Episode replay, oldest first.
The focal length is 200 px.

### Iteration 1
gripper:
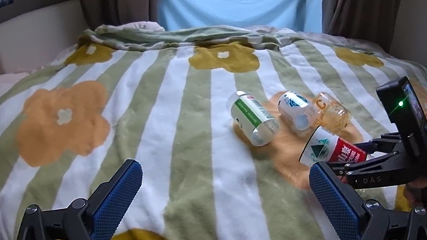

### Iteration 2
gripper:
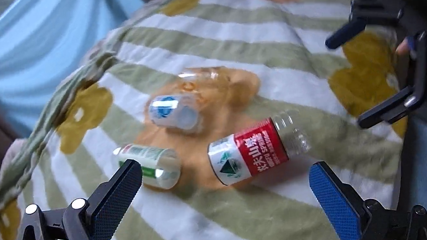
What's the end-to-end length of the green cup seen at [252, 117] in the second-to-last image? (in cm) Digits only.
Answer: 12.2
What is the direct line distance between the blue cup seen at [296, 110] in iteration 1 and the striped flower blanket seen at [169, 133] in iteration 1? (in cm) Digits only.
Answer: 25.7
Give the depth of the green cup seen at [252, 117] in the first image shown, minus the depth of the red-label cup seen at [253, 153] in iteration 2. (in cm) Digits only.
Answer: 12.1
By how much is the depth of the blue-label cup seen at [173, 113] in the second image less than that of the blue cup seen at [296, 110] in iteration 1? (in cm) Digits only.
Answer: 6.4
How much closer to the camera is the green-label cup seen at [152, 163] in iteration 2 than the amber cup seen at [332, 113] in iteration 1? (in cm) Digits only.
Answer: 10.9
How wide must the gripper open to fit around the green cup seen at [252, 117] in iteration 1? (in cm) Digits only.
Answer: 5.9
